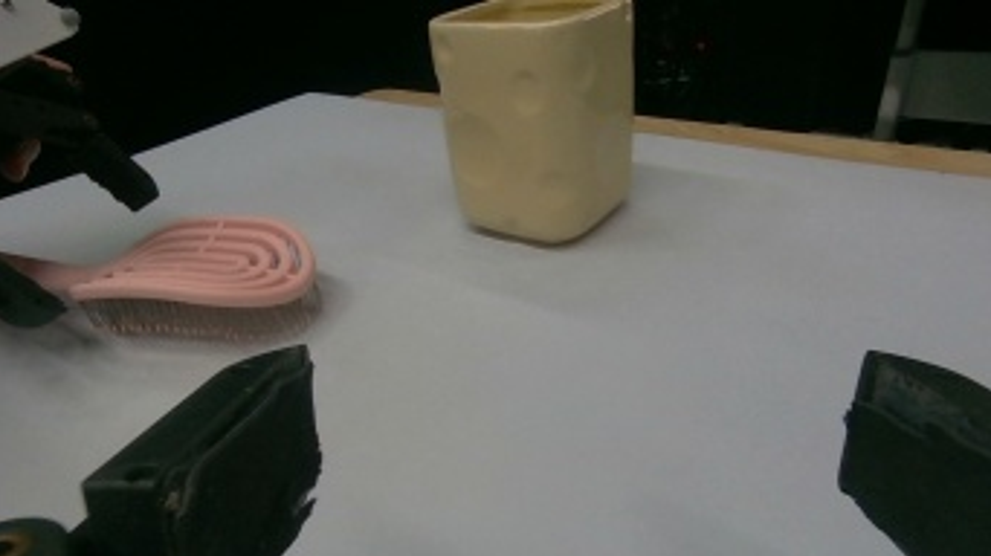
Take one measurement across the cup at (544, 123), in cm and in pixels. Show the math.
True size: about 9.9 cm
Endpoints: (444, 123), (633, 123)
Size in pixels = 633 - 444 = 189 px
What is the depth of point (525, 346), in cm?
26.8
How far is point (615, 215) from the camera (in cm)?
36.1
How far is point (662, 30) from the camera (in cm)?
175.0
